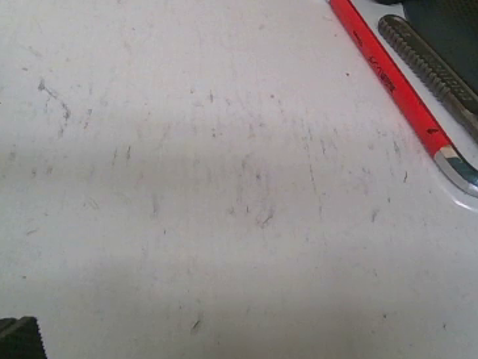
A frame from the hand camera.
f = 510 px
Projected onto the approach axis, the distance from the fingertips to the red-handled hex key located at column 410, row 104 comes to 17 centimeters.
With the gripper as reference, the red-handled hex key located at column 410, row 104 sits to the right.
